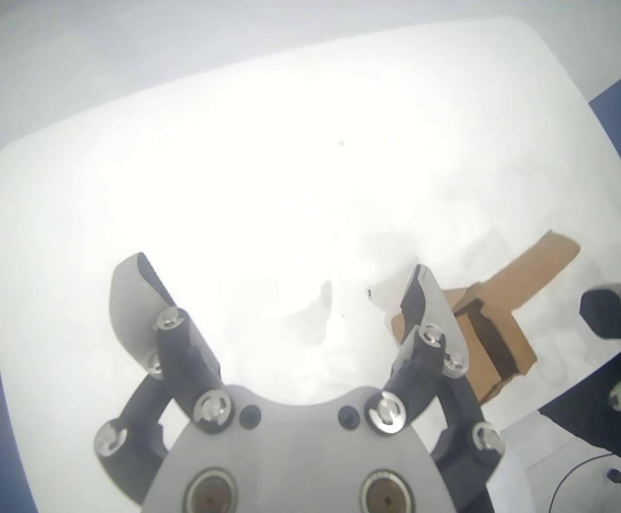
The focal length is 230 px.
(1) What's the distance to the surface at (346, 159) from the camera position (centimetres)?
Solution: 31.8 centimeters
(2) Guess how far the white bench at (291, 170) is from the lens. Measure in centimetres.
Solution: 31.3 centimeters
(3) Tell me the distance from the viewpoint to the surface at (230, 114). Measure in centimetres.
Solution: 32.7 centimeters
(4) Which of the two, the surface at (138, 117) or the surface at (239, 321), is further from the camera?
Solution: the surface at (138, 117)
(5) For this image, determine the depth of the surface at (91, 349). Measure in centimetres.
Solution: 26.6 centimeters
